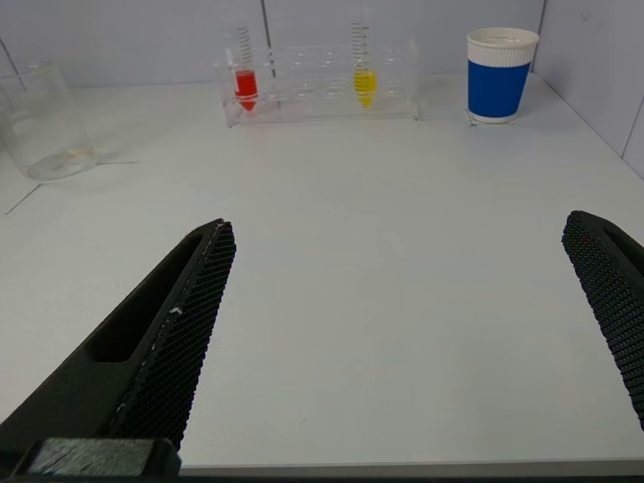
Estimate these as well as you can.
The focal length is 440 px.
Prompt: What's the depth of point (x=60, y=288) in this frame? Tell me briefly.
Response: Point (x=60, y=288) appears at a camera distance of 34.0 centimeters.

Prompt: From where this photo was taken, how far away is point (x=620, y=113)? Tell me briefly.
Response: Point (x=620, y=113) has a depth from the camera of 41.8 centimeters.

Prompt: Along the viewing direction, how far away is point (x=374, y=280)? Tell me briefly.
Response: Along the camera's viewing axis, point (x=374, y=280) is 31.2 centimeters out.

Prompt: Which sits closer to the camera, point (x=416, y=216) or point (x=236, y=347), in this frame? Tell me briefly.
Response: Of point (x=416, y=216) and point (x=236, y=347), the camera is closer to point (x=236, y=347).

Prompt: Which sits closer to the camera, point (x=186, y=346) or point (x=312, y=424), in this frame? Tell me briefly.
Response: Weighing point (x=186, y=346) against point (x=312, y=424) for camera distance, the nearer is point (x=186, y=346).

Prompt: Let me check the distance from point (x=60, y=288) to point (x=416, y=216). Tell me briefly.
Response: Point (x=416, y=216) lies at a distance from point (x=60, y=288) of about 28.1 centimeters.

